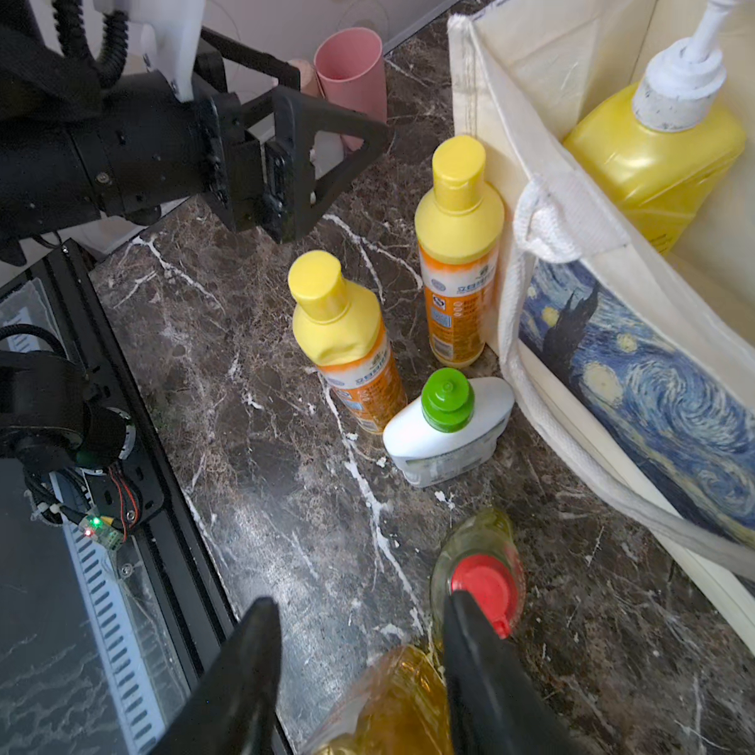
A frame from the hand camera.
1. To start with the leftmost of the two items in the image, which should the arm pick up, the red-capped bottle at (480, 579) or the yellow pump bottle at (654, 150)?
the red-capped bottle
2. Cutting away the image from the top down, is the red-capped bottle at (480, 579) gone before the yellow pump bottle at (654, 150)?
no
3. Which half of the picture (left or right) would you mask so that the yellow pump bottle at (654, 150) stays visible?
left
